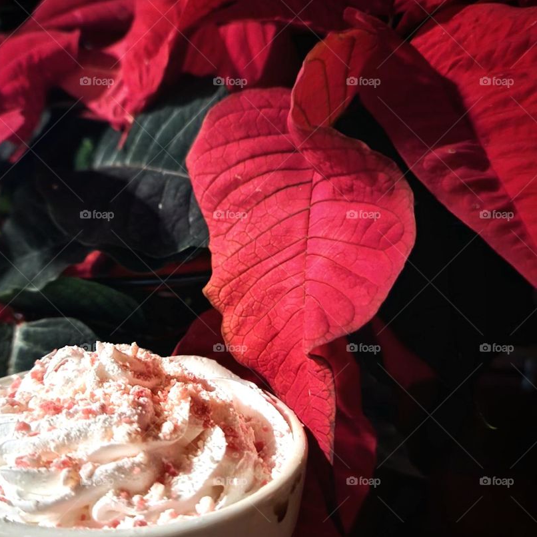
Q: How wide does the hand have to open to take the red leaf with veins at (294, 242)? Tell me briefly.
A: Roughly 56 mm.
Q: Estimate the distance between the camera and the red leaf with veins at (294, 242). Tell me briefly.
A: Somewhere near 270 mm.
Q: Which is further into the scene, the swirl of cream at (112, 442) or the dark green leaf at (140, 184)? Answer in a sentence.
A: That would be the dark green leaf.
